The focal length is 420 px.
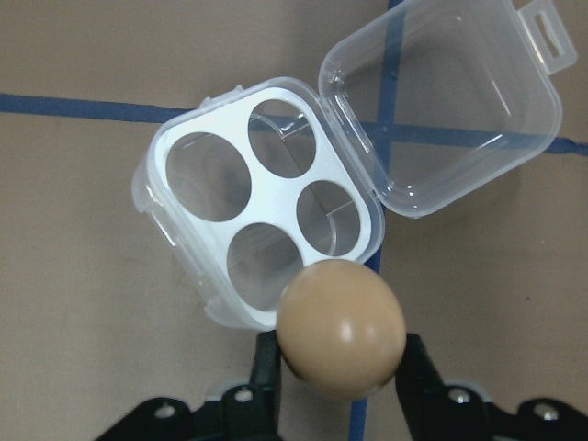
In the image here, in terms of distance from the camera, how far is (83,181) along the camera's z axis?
25.1 centimetres

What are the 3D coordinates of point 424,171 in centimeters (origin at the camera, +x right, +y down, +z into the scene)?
(7.9, -3.1, 26.4)

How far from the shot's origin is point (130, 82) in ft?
0.813

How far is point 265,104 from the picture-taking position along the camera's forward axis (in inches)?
9.93

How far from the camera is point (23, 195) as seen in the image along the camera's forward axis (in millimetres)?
250

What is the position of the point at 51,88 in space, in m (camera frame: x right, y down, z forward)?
(-0.142, -0.077, 0.246)

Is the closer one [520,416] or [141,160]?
[520,416]

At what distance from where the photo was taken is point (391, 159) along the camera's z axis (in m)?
0.262

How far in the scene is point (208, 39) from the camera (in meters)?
0.248

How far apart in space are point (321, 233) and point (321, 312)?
13.1cm

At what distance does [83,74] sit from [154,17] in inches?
2.09

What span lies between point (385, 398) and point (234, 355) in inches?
4.00

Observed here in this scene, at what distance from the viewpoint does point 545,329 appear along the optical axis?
279 millimetres

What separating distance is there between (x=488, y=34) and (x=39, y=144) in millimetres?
276

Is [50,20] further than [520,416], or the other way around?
[50,20]

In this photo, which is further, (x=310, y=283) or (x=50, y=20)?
(x=50, y=20)

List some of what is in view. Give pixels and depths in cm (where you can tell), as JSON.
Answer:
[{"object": "clear four-hole egg tray", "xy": [262, 234]}, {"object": "brown egg", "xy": [340, 327], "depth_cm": 12.9}]

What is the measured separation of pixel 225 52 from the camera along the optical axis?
0.249m
